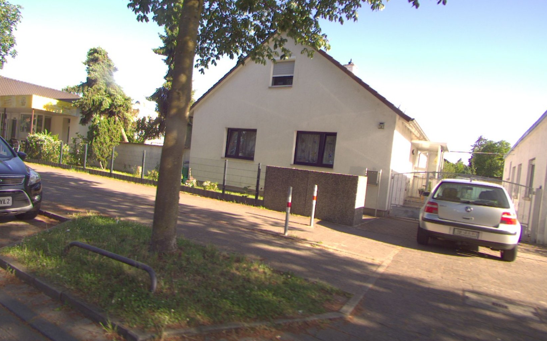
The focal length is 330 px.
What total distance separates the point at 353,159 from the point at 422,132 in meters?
3.28

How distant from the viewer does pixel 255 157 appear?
1325 centimetres

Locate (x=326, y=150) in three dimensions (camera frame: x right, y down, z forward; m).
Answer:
(1.95, -0.71, 12.38)

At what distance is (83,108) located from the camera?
57.0 ft

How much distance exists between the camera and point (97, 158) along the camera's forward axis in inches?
641

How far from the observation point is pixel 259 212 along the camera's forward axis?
893 cm

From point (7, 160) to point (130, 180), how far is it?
284 inches

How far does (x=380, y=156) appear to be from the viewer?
1094 cm

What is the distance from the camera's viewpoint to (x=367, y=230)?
8.24 meters

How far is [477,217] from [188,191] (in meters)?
8.41

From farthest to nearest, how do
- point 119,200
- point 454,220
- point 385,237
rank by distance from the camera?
point 119,200 > point 385,237 > point 454,220

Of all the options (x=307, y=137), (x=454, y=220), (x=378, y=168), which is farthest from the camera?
(x=307, y=137)

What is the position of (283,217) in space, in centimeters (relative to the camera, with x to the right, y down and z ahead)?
(26, 119, 873)

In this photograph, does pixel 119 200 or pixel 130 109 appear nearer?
pixel 119 200

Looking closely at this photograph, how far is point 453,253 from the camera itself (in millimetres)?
6806

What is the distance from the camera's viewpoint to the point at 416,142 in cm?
1399

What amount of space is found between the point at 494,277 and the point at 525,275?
31.6 inches

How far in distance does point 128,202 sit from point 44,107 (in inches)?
531

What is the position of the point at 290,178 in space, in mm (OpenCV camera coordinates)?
(477, 213, 9435)

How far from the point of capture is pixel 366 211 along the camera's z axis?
36.6 ft

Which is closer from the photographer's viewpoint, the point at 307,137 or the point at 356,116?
the point at 356,116

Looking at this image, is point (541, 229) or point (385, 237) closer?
point (385, 237)

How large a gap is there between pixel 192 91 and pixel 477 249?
6.97 metres
